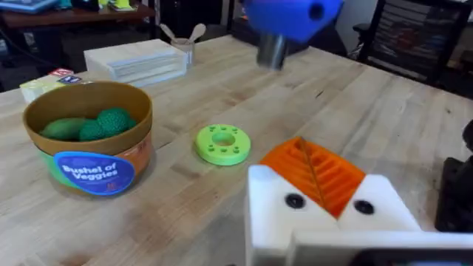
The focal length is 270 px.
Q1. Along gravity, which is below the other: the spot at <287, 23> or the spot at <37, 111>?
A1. the spot at <37, 111>

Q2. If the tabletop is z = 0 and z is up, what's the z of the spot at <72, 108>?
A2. 6.9 centimetres

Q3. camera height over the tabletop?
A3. 28.6 centimetres

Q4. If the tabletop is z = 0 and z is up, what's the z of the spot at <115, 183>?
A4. 2.7 centimetres

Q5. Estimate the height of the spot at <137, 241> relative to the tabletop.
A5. 0.0 centimetres

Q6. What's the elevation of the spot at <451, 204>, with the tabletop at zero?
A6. 2.0 centimetres

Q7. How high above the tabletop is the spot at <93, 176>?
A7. 4.9 centimetres

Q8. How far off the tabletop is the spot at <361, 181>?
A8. 21.7 centimetres

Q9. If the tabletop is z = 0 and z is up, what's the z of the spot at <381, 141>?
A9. 0.0 centimetres

